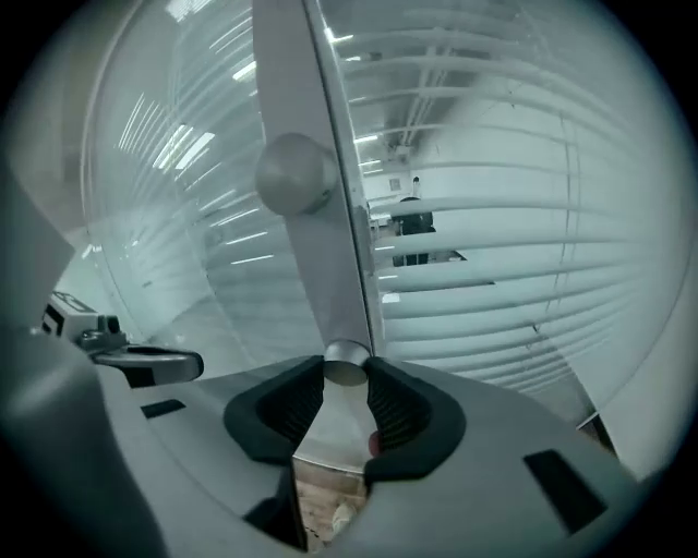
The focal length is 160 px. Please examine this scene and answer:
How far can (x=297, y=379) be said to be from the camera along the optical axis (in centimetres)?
7.5

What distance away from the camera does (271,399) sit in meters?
0.057

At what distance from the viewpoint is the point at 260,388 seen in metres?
0.058

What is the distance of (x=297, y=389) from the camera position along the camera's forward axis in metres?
0.074
